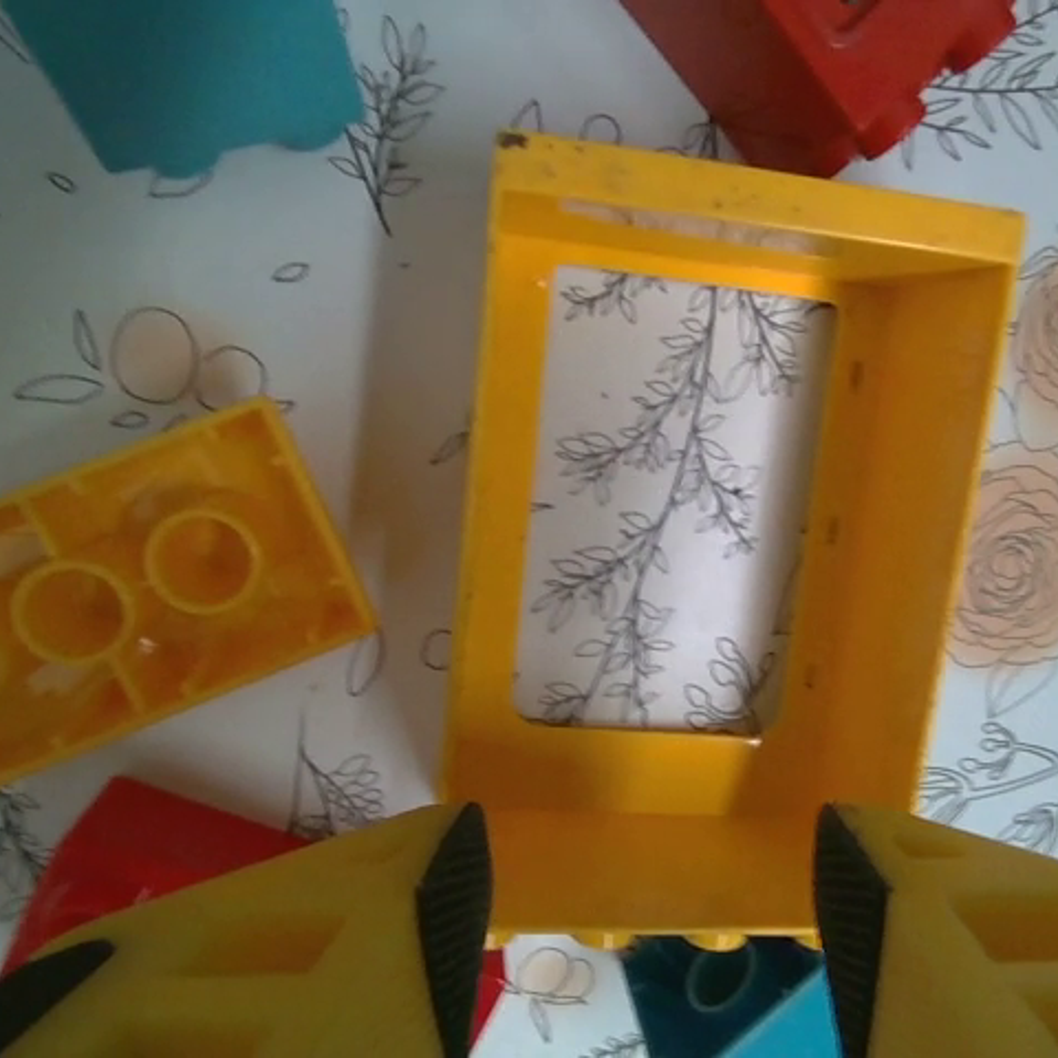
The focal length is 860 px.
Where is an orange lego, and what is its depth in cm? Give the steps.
Location: (135, 585)
Edge pixels: (54, 476), (152, 722)
Apparent size = √((152 - 54)² + (722 - 476)²) = 265 px
True size ≈ 3.2 cm
Distance = focal length × true size / apparent size = 860 × 3.2 / 265 = 10.4 cm
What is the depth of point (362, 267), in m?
0.120
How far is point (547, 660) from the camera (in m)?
0.136
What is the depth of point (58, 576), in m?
0.100
